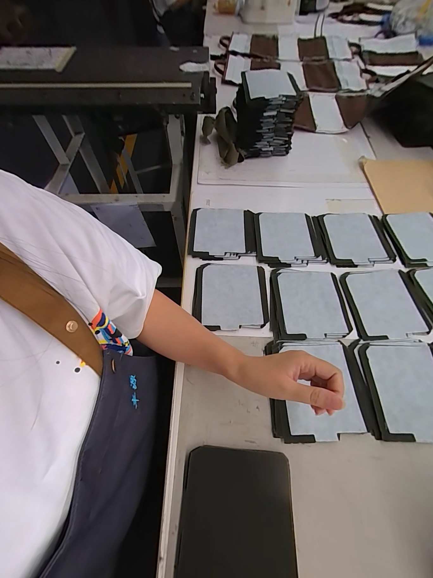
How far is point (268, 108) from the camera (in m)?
0.553
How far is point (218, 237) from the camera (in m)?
0.513
